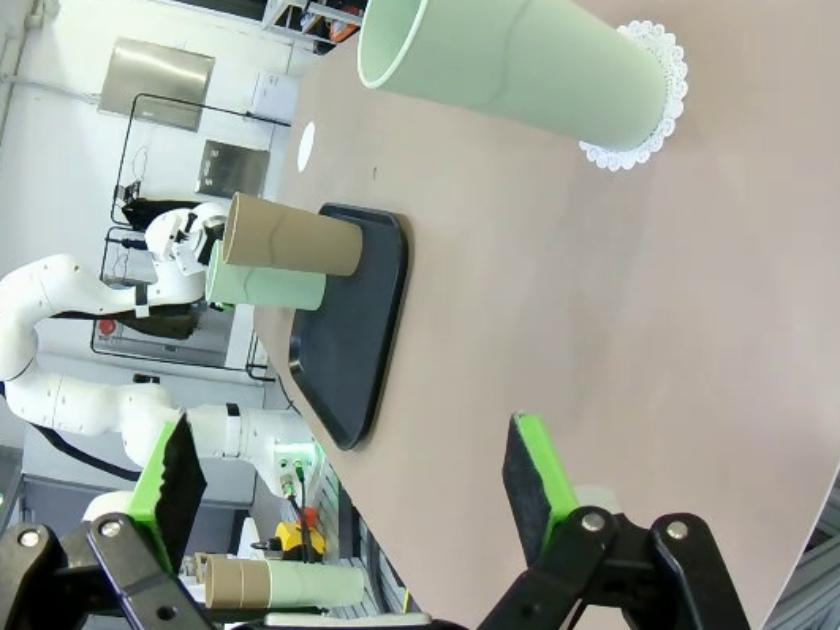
Query: For a narrow frame that holds only half the photo, left or right, which half should go in so the tan cup near [268, 233] is excluded?
Result: Right
Query: If the camera focused exactly on the tan cup near [268, 233], would the mint cup near [461, 30] be blurred because it lies behind the focus or in front of the focus?
Result: In front of the focus
Query: With zero at the image's left edge, would a horizontal ruler reading at the tan cup near [268, 233] exceed one at the mint cup near [461, 30]?
Result: No
Query: If the camera's view of one object were obstructed by the other after lining them up, which would be doing the obstructing, the mint cup near [461, 30] or the tan cup near [268, 233]?
Result: The mint cup
